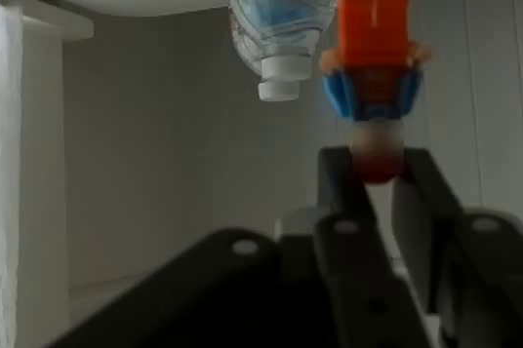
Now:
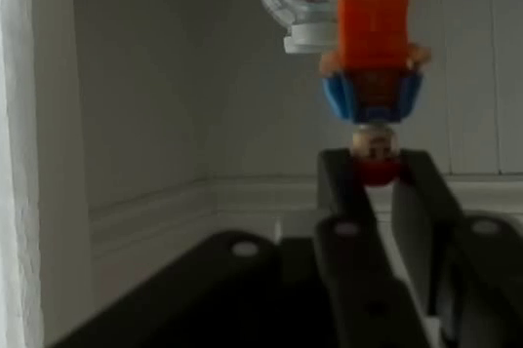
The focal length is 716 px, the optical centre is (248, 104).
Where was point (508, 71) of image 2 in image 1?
[490, 151]
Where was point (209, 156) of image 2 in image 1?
[195, 238]
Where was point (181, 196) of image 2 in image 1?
hidden
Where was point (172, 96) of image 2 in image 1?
[158, 175]
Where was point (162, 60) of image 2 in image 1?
[149, 140]
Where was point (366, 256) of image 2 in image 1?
on the gripper
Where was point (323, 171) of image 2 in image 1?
on the gripper
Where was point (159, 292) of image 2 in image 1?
on the gripper
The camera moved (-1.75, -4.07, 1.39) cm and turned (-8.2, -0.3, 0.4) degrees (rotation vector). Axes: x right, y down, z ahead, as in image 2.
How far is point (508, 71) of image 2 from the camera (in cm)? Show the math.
In image 1: (490, 151)
Lens distortion: small
Corrected for the turn = (490, 151) rotated by (8.2, 0.3, -0.4) degrees = (494, 47)
Shift in y = 47 - 71 = -24 px
Pixels from centre = 47 - 104 = -57 px
Depth = (focal length × move down - pixels from centre × move ahead) / shift = (716 × (-4.07) - (-57) × 1.39) / (-24) = (-2914.12 - (-79.23)) / (-24) = -2834.89 / (-24) = 118.1 cm
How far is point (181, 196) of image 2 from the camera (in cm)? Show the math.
In image 1: hidden, so can't triangulate
Depth by eye ≈ 133.6 cm
